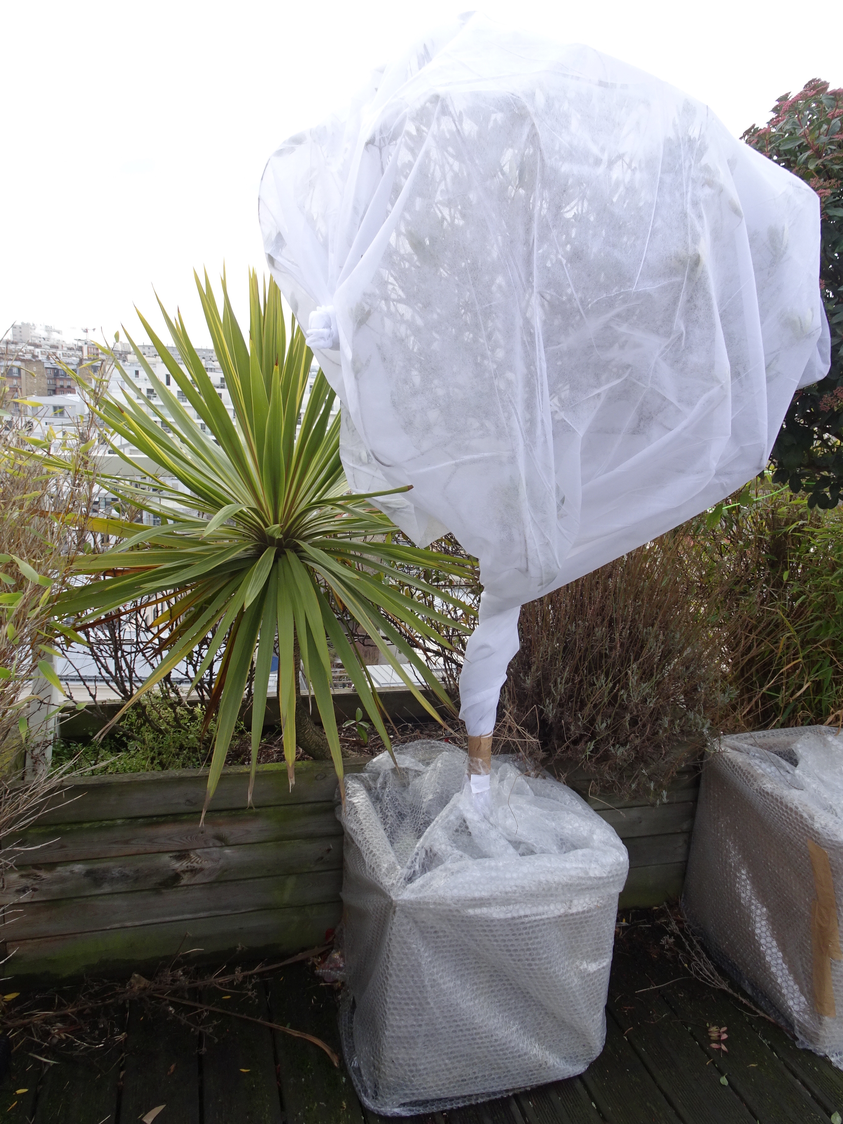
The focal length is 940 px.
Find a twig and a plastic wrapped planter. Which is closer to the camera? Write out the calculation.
Twig: pixel (261, 1023), depth ≈ 164.2 cm
Plastic wrapped planter: pixel (472, 931), depth ≈ 145.0 cm
Comparison: 145.0 < 164.2
Closer to the camera: plastic wrapped planter
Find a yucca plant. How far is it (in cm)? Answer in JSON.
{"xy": [258, 534], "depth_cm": 173.1}
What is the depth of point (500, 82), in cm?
121.3
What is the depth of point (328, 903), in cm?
176.5
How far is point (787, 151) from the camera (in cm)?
166.5
